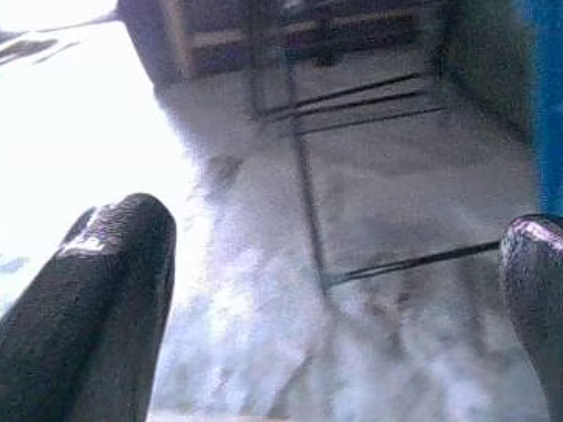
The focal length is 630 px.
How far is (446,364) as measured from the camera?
105.3 cm

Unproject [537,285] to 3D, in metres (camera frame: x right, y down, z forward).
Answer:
(0.037, 0.011, 0.089)

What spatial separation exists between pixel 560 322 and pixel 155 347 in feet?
0.181

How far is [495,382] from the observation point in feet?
3.317

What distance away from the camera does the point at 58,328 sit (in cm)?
6.4

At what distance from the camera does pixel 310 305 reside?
3.966 ft

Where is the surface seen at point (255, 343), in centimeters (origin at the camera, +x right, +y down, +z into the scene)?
(-4.6, 24.0, 114.6)

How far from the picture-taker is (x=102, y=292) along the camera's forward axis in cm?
7.0

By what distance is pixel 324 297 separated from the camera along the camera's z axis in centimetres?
122.4

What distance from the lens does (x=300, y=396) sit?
103.6cm

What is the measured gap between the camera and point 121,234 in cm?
8.2

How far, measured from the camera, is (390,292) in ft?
3.970

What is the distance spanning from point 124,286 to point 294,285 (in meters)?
1.200

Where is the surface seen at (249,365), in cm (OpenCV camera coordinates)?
(-5.5, 26.9, 110.2)

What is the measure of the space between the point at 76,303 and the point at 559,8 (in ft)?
2.602
